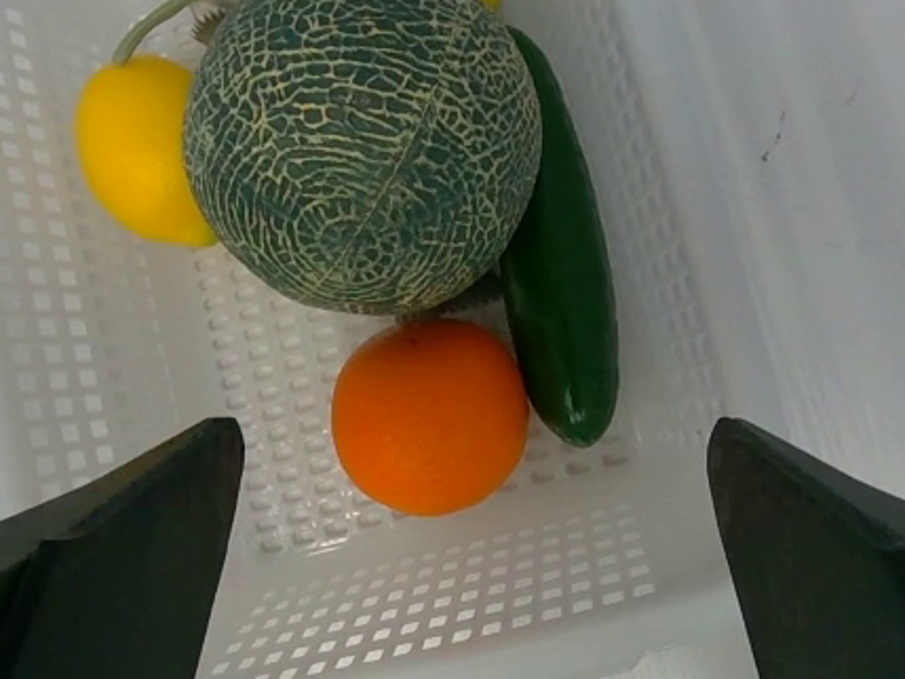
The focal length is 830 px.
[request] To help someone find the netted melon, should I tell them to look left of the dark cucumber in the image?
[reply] Yes.
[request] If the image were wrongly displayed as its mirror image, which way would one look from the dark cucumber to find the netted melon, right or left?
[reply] Right.
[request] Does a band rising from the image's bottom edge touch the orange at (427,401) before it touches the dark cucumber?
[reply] Yes.
